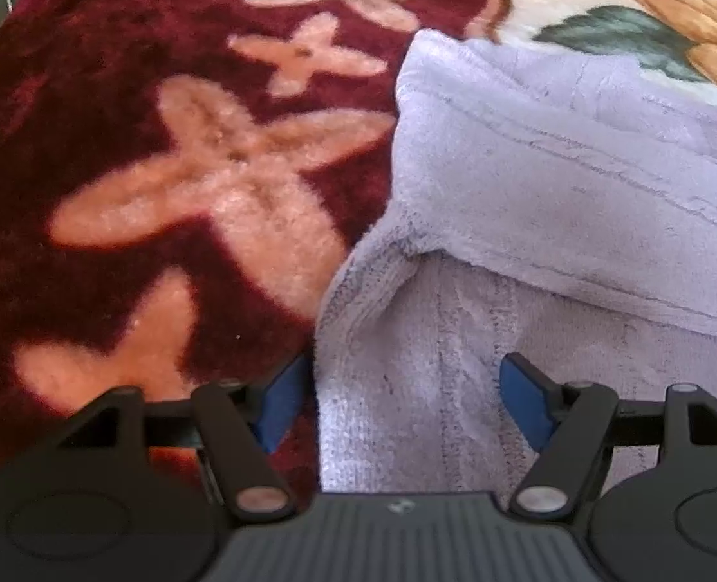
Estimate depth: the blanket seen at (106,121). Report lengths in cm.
22.0
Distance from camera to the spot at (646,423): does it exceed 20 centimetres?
No.
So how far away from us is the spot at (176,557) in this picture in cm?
5.0
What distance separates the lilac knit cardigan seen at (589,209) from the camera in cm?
20.3
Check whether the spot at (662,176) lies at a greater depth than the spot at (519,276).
Yes.
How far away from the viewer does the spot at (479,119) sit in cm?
22.9
